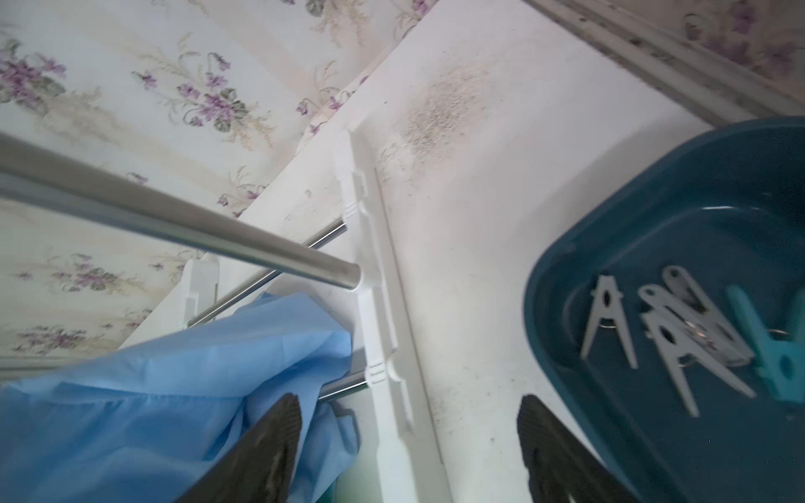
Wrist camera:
The gap between the jaw tips and the dark teal bin seen at x=610, y=243 is about eighteen centimetres.
